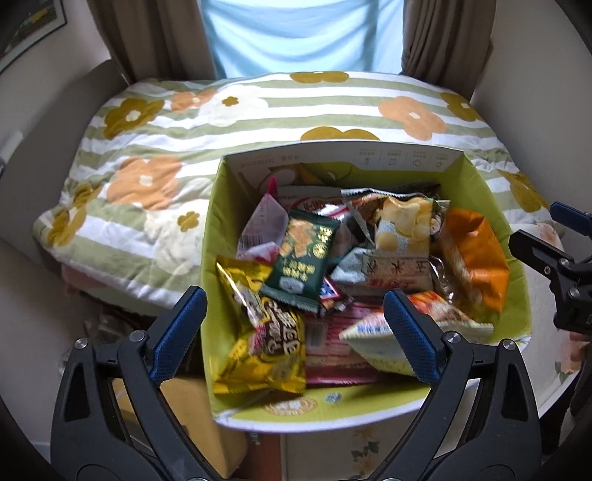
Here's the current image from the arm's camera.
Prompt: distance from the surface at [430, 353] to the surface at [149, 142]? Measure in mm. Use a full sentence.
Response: As the crow flies, the surface at [430, 353] to the surface at [149, 142] is 924 mm.

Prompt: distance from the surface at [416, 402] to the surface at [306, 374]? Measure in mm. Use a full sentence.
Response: As the crow flies, the surface at [416, 402] to the surface at [306, 374] is 109 mm.

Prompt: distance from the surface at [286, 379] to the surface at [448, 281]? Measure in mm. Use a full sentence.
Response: As the crow flies, the surface at [286, 379] to the surface at [448, 281] is 172 mm.

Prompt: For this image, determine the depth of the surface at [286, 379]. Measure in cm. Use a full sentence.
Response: The surface at [286, 379] is at a depth of 16.2 cm.

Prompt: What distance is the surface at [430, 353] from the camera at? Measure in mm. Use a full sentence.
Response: The depth of the surface at [430, 353] is 60 mm.

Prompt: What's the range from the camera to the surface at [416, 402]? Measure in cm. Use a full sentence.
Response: The estimated depth of the surface at [416, 402] from the camera is 11.6 cm.

